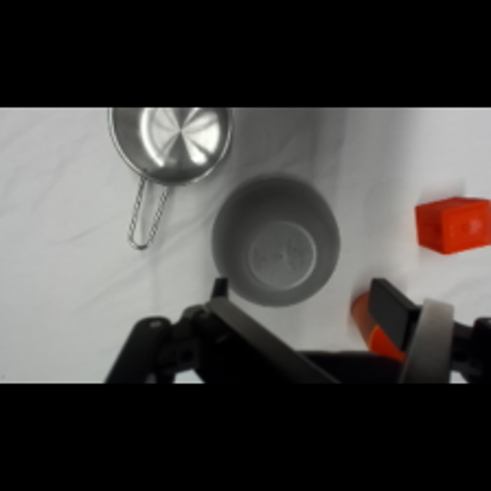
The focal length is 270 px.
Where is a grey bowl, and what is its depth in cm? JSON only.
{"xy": [277, 242], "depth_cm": 31.6}
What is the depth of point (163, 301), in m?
0.391
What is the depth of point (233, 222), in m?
0.329
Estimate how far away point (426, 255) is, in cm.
38.4
